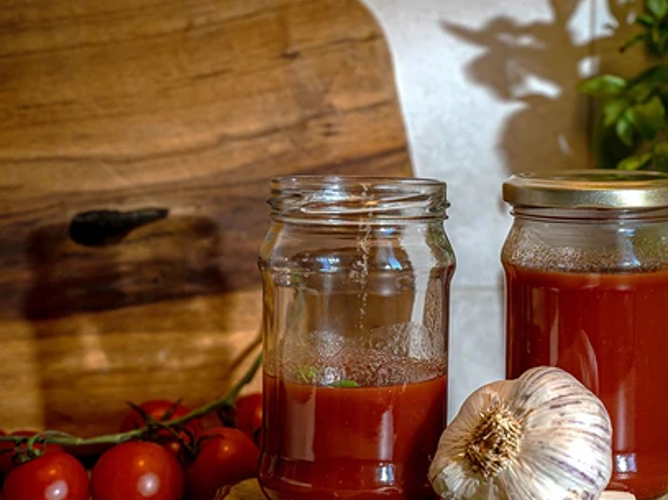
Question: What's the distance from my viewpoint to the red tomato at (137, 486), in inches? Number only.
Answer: 26.1

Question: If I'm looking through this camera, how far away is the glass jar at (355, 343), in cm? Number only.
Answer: 62.6

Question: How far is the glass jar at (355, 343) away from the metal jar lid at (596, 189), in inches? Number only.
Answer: 4.1

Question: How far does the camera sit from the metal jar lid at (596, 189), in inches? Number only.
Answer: 24.0

